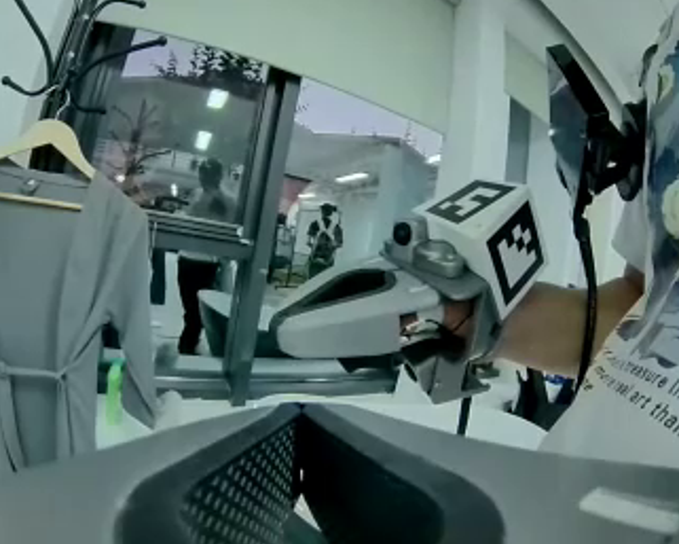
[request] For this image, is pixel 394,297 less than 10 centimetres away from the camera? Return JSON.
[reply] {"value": false}
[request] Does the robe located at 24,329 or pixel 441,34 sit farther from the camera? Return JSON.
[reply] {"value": "pixel 441,34"}
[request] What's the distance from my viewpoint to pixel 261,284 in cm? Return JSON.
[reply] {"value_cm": 110.6}
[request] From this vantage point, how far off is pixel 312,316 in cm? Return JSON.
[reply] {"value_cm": 19.3}
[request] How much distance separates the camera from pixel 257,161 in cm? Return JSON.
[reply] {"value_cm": 105.7}
